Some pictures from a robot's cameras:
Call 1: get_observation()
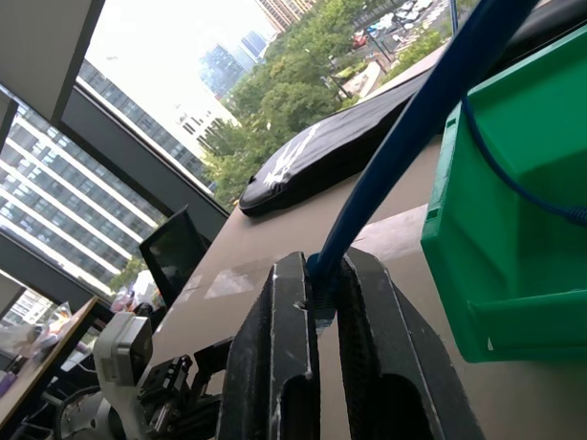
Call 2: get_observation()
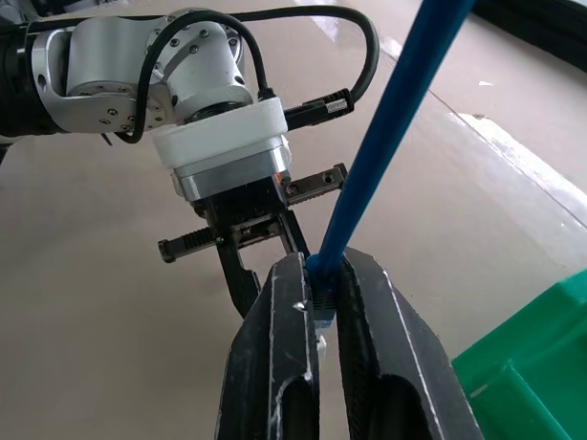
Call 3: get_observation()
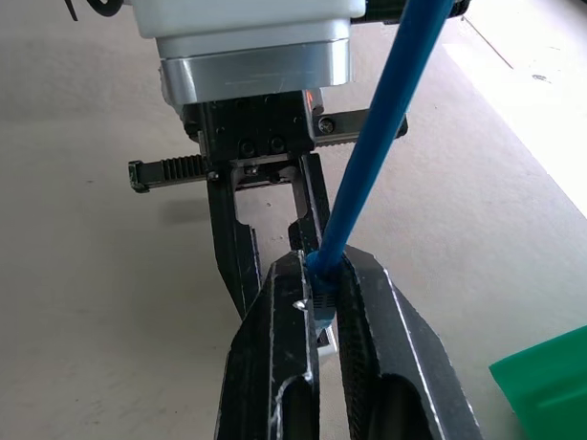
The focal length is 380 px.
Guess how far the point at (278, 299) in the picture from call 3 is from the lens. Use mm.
71
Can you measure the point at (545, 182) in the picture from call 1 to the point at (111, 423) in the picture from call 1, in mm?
380
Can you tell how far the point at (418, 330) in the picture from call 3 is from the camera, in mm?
67
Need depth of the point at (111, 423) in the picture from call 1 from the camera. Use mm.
306
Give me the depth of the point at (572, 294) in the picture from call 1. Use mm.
148
